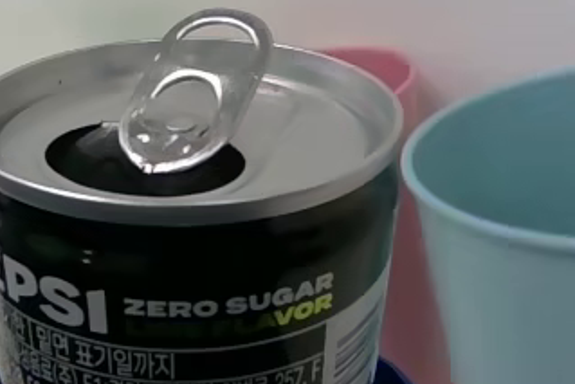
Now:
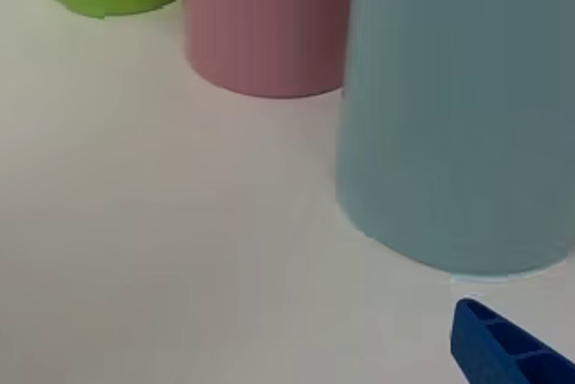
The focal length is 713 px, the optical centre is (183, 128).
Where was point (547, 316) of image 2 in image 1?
out of view
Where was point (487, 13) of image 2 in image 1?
out of view
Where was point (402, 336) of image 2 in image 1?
out of view
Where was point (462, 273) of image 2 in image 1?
out of view
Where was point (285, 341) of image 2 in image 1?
out of view
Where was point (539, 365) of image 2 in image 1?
on the gripper
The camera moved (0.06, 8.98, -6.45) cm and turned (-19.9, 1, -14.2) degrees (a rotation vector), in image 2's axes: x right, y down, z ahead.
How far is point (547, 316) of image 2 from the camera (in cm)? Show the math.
Match in image 1: out of view, so can't triangulate
Depth by eye ≈ 36.9 cm
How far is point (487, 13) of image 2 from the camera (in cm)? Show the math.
Match in image 1: out of view, so can't triangulate
Depth by eye ≈ 30.2 cm
